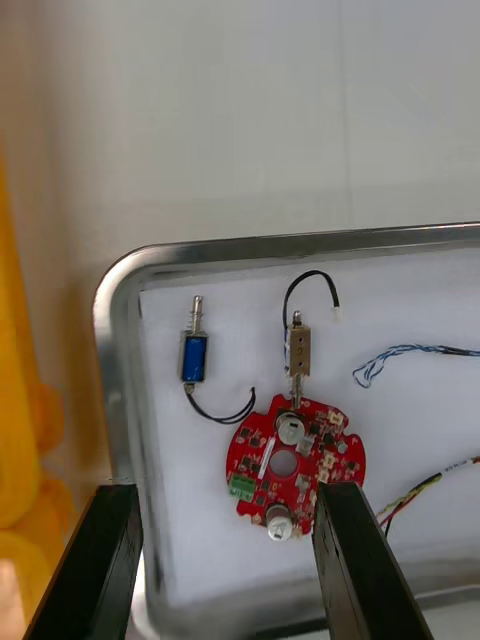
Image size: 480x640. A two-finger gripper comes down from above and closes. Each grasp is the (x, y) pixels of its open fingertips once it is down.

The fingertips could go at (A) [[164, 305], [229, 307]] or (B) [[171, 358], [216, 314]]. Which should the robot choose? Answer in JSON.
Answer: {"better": "A", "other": "slips"}

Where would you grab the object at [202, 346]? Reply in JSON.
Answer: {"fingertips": [[162, 333], [224, 339]]}

